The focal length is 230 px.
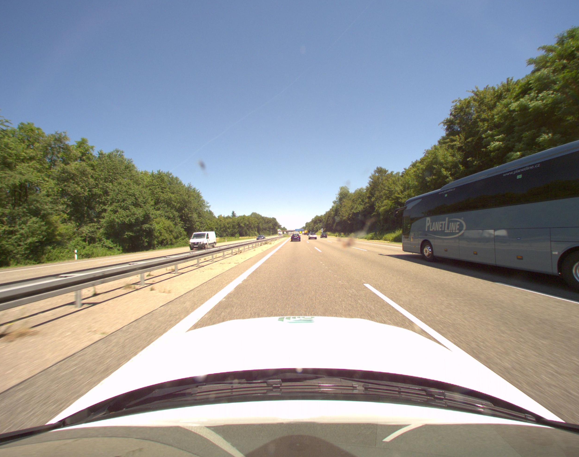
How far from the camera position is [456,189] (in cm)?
905

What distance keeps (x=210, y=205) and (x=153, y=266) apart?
68869mm

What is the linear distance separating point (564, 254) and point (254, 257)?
13718 mm

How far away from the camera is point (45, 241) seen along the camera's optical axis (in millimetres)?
25633

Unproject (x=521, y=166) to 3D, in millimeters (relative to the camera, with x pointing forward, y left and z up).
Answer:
(6509, -6788, 1805)

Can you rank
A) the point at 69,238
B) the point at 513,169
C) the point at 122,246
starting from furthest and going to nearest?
the point at 122,246
the point at 69,238
the point at 513,169

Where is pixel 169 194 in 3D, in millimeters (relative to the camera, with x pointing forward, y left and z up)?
(48956, 25760, 7172)

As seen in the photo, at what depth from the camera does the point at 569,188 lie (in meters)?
5.33

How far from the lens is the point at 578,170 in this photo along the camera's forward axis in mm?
5148

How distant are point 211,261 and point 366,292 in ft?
33.8

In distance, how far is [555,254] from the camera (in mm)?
5499

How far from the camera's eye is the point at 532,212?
239 inches

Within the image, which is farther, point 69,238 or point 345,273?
point 69,238

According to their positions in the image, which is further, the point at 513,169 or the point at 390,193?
the point at 390,193

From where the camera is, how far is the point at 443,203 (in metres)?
9.94

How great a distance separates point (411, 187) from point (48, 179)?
4820 cm

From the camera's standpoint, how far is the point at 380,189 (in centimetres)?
5080

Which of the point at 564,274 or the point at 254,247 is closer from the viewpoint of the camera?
the point at 564,274

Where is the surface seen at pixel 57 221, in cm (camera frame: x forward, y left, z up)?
(2797, 2821, 83)

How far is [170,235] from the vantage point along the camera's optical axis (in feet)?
151

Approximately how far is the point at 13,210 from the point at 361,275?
112 ft

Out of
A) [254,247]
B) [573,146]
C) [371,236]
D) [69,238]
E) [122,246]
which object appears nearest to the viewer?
[573,146]

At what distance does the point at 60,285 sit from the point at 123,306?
122 centimetres
